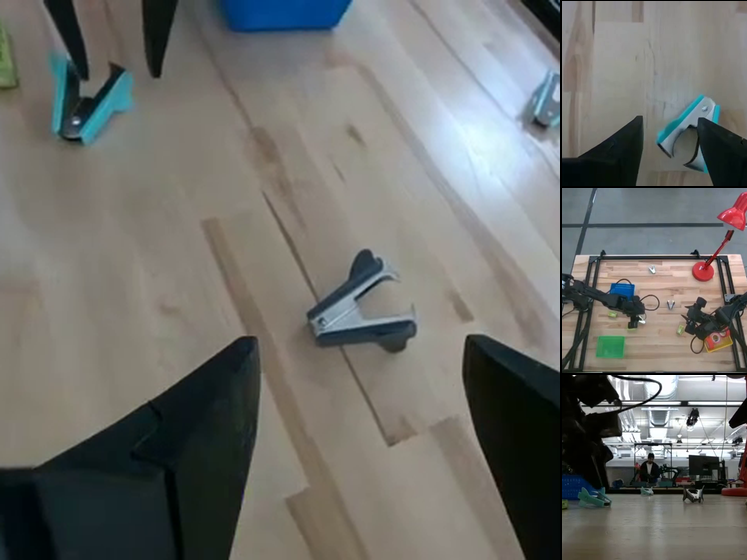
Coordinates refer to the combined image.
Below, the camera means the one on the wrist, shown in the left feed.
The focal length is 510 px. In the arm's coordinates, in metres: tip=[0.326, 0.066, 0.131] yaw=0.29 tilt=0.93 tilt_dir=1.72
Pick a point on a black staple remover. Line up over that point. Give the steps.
Black staple remover: at (341, 316)
Spot straight below the gripper: (291, 486)
Gap right in the image ≈ 0.022 m
Gap up in the image ≈ 0.082 m
Image right, in the arm's axes = (cos(yaw), sin(yaw)) = (cos(0.29), sin(0.29)) = (0.958, 0.286)
Image up, in the arm's axes = (-sin(yaw), cos(yaw)) = (-0.286, 0.958)
Move = gap right × image right + gap up × image up = 0.022 × (0.958, 0.286) + 0.082 × (-0.286, 0.958) = (-0.002, 0.085) m
Goal = tip + move = (0.326, 0.066) + (-0.002, 0.085) = (0.324, 0.151) m
Length of the move = √((-0.002)² + 0.085²) = 0.085 m
Already lined up (within 0.02 m)? 0.085 ≥ 0.02, so no
